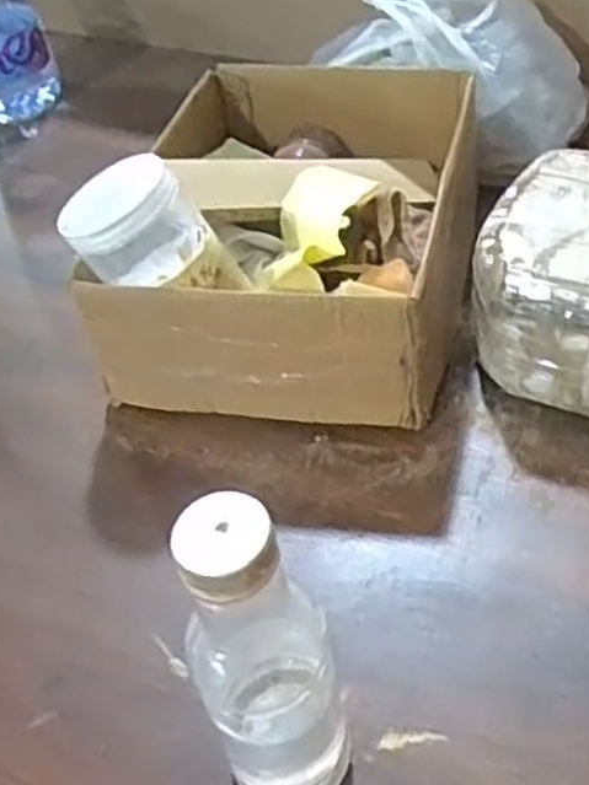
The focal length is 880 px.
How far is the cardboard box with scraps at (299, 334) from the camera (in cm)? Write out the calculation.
Opposite edges: (75, 268), (469, 266)
Actual size ≈ 33.1 cm
Size in the image = √((469 − 75)² + (268 − 266)²) = 394 px
Distance from the camera = focal length × actual size ÷ size in the image = 880 × 33.1 ÷ 394 = 73.9 cm
